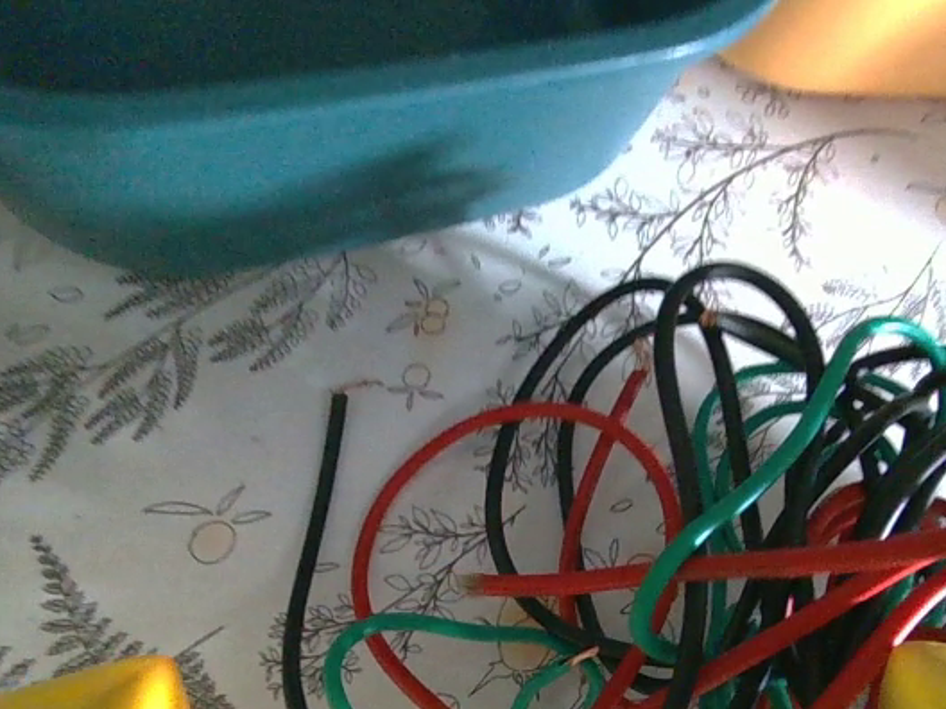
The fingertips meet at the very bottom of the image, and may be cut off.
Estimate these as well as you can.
Query: Compute the lateral displacement of the orange bin at (817, 45) from the center of the fingertips. Use millimeters.
Result: Right: 69 mm.
Query: How far must I translate sideways so my jaws align with the teal bin at (192, 135), in millimeters?
Result: Left: 42 mm.
Query: tcp to the teal bin at (192, 135) along the approach axis, how far
Use millimeters.
Result: 22 mm.
